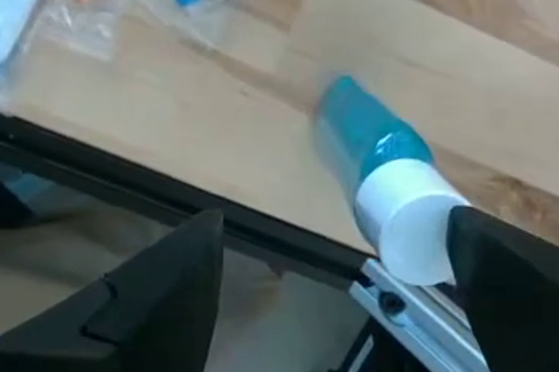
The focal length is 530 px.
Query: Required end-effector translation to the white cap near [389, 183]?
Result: The move is 1.1 cm right, 0.5 cm up and 1.5 cm forward.
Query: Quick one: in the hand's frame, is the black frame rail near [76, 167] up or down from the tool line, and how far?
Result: The up/down offset of the black frame rail near [76, 167] from the tool axis, in the gripper's own frame, is 2.6 cm down.
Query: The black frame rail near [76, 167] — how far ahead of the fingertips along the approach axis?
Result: 9.7 cm ahead.
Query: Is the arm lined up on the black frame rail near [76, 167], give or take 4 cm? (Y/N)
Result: N
